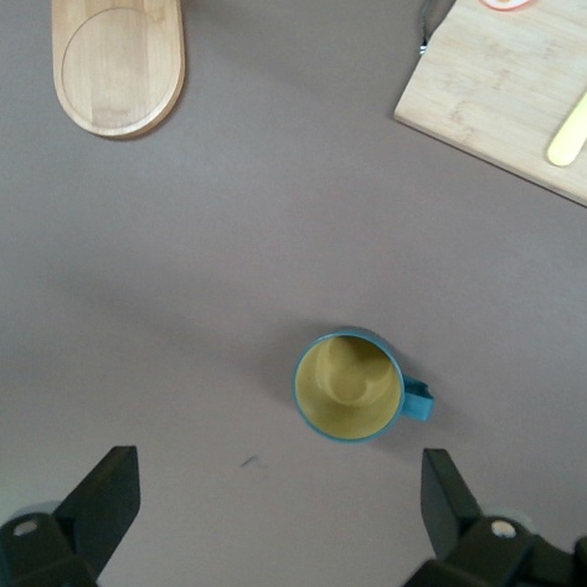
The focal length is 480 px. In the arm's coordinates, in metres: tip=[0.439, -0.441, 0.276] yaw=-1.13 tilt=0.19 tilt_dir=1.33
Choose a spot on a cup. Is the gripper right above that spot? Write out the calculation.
Cup: pixel (351, 391)
Where the gripper would land: (345, 370)
Gap right in the picture ≈ 0.006 m
Gap up in the picture ≈ -0.018 m
Picture right, in the arm's axes = (cos(yaw), sin(yaw)) = (cos(-1.13), sin(-1.13)) = (0.427, -0.904)
Picture up, in the arm's axes = (-sin(yaw), cos(yaw)) = (0.904, 0.427)
Move = gap right × picture right + gap up × picture up = 0.006 × (0.427, -0.904) + (-0.018) × (0.904, 0.427) = (-0.014, -0.013) m
Target = tip + move = (0.439, -0.441) + (-0.014, -0.013) = (0.425, -0.454) m
Distance to move = √((-0.014)² + (-0.013)²) = 0.019 m
Lined up (within 0.02 m)? 0.019 < 0.02, so yes
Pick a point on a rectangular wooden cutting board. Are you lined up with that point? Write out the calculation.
Rectangular wooden cutting board: pixel (498, 81)
Where the gripper would land: (345, 370)
Gap right in the picture ≈ 0.140 m
Gap up in the picture ≈ 0.250 m
Picture right, in the arm's axes = (cos(yaw), sin(yaw)) = (cos(-1.13), sin(-1.13)) = (0.427, -0.904)
Picture up, in the arm's axes = (-sin(yaw), cos(yaw)) = (0.904, 0.427)
Move = gap right × picture right + gap up × picture up = 0.140 × (0.427, -0.904) + 0.250 × (0.904, 0.427) = (0.286, -0.020) m
Target = tip + move = (0.439, -0.441) + (0.286, -0.020) = (0.725, -0.461) m
Distance to move = √(0.286² + (-0.020)²) = 0.287 m
Lined up (within 0.02 m)? 0.287 ≥ 0.02, so no
